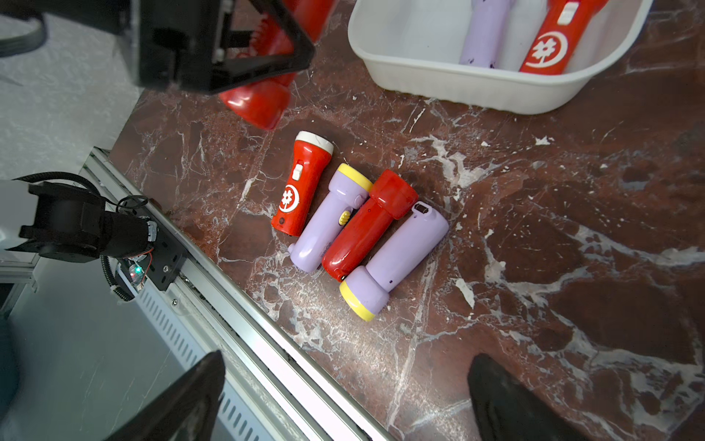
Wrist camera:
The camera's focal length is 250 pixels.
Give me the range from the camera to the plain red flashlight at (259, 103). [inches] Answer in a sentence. The photo places the plain red flashlight at (259, 103) at a depth of 6.8 inches.
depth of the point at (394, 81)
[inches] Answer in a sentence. From where the picture was taken, the point at (394, 81) is about 11.2 inches away.
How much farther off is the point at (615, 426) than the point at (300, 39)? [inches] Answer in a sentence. The front-to-back separation from the point at (300, 39) back to the point at (615, 426) is 1.3 inches.
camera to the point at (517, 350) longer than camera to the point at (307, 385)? nope
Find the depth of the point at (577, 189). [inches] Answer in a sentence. From where the picture was taken, the point at (577, 189) is about 9.0 inches away.
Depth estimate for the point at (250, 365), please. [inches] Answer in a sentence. The photo places the point at (250, 365) at a depth of 12.3 inches.
